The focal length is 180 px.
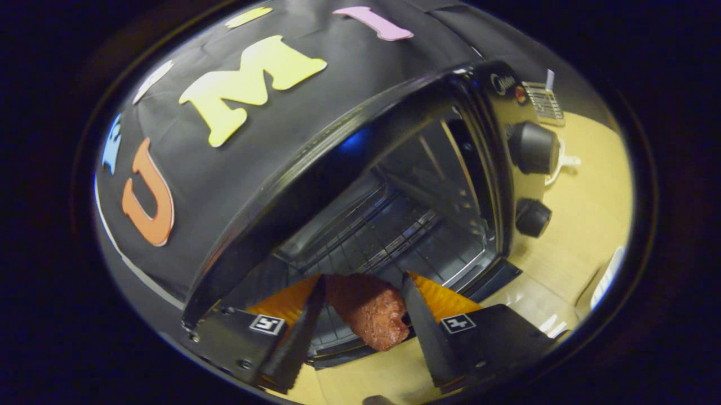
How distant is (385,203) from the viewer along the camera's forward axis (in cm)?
26.5

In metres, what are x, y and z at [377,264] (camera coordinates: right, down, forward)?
(0.014, 0.077, 0.195)

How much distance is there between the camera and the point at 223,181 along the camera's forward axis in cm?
32.5

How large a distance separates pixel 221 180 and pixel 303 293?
39.1cm

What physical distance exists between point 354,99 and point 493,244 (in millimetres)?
446

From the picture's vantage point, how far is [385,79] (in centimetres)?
38.2

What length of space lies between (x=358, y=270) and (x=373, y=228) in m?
0.07

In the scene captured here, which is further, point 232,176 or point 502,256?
point 232,176

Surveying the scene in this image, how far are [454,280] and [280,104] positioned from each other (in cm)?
48.7

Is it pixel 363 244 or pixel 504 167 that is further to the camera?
pixel 363 244

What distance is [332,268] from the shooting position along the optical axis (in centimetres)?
23.3

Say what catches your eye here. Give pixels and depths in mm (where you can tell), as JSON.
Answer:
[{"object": "sausage", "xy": [369, 315]}, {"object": "toaster oven", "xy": [394, 185]}, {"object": "lowered door", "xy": [338, 338], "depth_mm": 128}]

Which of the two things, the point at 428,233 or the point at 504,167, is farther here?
the point at 428,233

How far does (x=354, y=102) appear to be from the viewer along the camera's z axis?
14.93 inches

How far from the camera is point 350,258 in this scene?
0.23 metres

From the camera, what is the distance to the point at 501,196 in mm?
83

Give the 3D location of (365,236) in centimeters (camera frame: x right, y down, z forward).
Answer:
(0.0, 4.9, 24.1)

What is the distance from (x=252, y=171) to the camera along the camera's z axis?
0.35 meters
